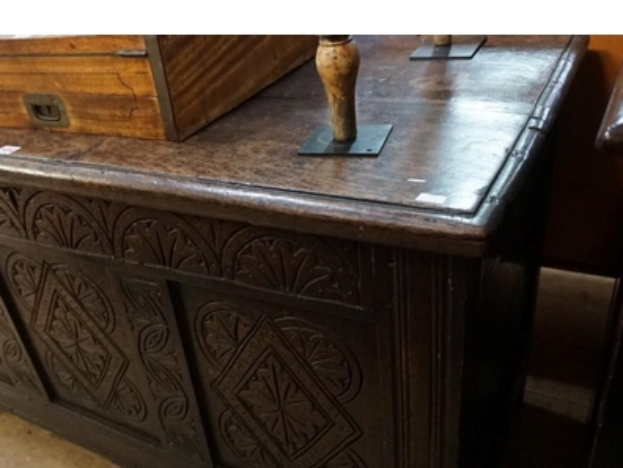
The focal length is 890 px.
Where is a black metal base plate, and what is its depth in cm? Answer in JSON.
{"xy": [346, 148], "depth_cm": 107.5}
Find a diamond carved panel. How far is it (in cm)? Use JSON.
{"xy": [283, 404], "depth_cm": 123.8}
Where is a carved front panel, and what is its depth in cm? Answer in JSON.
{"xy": [290, 399], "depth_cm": 122.5}
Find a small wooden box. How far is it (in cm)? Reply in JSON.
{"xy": [110, 79], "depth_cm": 117.8}
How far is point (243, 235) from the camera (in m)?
1.084
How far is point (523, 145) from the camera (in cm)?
102.8
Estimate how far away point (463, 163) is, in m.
1.009
